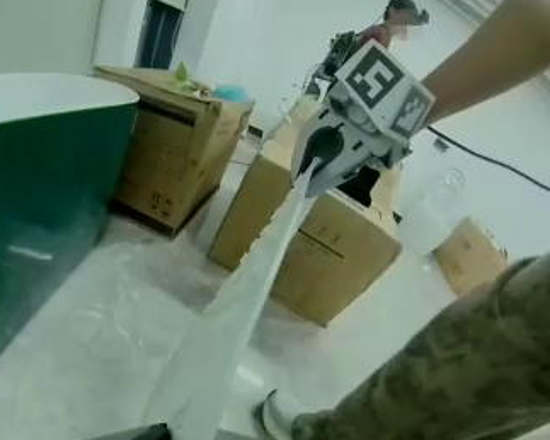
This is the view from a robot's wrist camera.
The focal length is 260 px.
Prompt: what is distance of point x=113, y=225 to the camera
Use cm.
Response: 90.2

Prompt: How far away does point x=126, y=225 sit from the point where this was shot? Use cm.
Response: 94.4

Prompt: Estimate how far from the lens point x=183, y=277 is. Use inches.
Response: 34.3

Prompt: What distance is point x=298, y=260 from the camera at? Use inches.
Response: 37.9

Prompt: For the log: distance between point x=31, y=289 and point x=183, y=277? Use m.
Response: 0.531

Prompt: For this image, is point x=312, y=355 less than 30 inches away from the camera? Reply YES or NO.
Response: NO.

